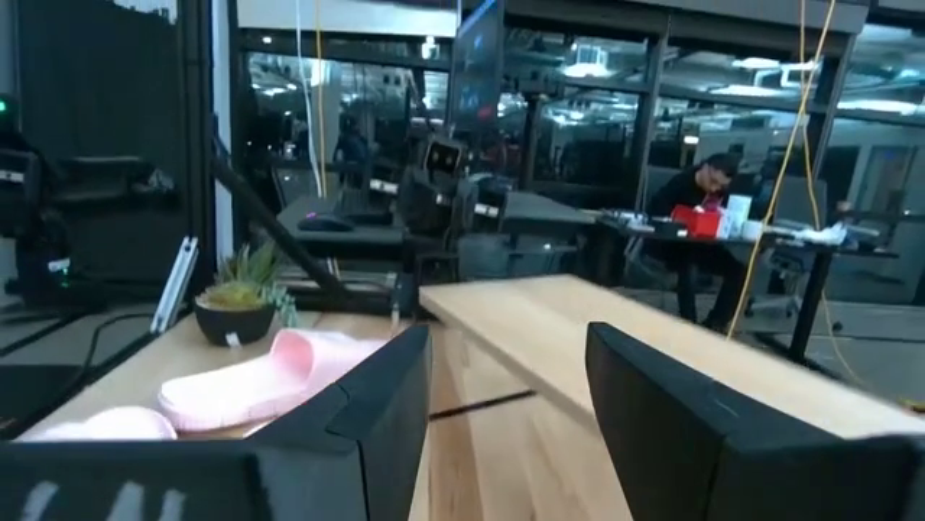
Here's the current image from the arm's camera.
left or right for the pink slide @ <252, 391>

left

Figure out if the end effector must move up or down in its own image frame to point at the pink slide @ <252, 391>.

down

Compute the distance along the gripper's forward axis from the finger tips to the pink slide @ <252, 391>. [millimetres]

about 301 millimetres

